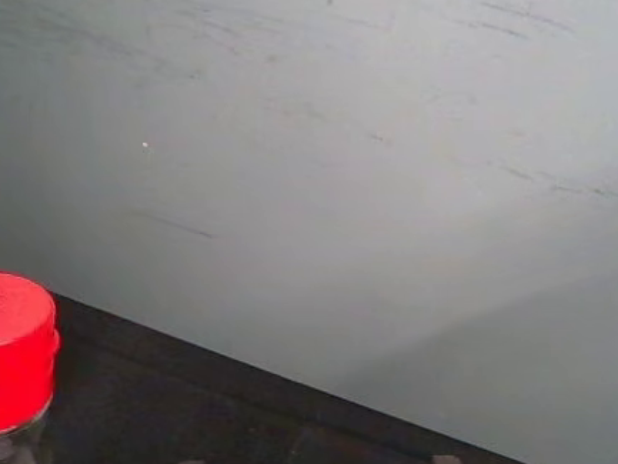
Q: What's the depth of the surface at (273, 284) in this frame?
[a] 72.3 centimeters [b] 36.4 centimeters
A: [a] 72.3 centimeters
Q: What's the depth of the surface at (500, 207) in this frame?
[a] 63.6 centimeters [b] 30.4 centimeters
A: [a] 63.6 centimeters
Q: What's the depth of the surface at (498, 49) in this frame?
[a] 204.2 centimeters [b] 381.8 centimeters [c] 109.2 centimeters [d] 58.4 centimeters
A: [d] 58.4 centimeters
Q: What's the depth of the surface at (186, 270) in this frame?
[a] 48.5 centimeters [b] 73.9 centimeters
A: [b] 73.9 centimeters
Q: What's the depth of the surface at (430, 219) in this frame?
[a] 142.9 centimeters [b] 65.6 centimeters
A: [b] 65.6 centimeters
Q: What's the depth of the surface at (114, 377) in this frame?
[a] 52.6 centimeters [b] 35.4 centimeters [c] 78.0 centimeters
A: [b] 35.4 centimeters
